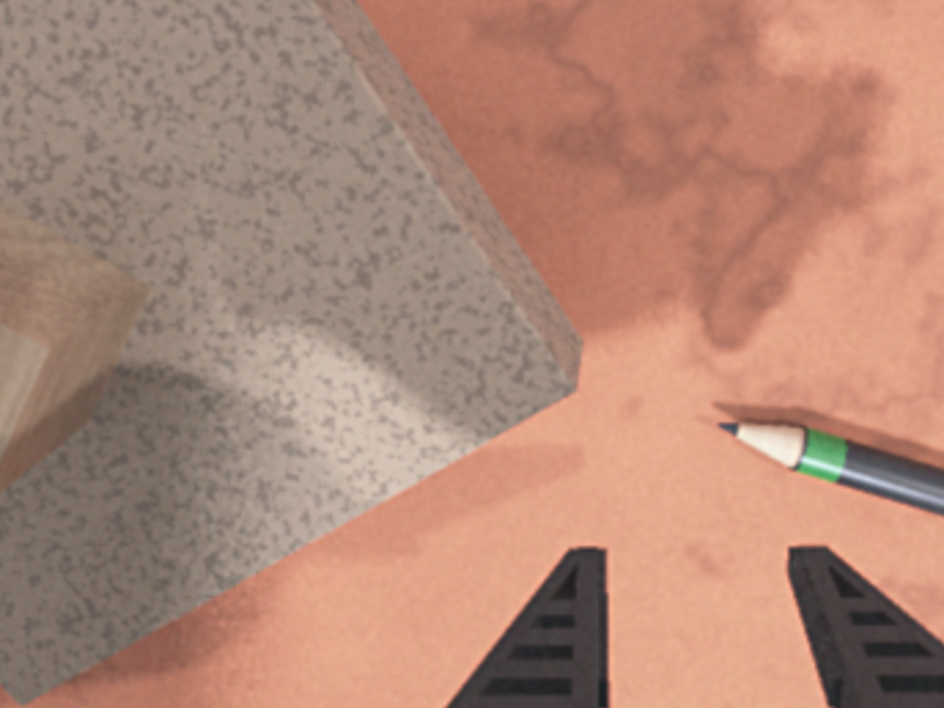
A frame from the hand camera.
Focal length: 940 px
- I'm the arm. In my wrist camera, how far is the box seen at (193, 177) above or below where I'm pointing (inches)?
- Nudge it 2.2 inches up.
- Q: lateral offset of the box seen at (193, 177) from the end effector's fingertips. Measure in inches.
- Close to 3.3 inches to the left.
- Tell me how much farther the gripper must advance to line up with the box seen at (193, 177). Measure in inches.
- 0.9 inches or so.
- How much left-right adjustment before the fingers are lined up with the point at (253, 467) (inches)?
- Roughly 3.1 inches to the left for the point at (253, 467).
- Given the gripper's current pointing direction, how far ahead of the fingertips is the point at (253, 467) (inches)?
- 0.8 inches forward.
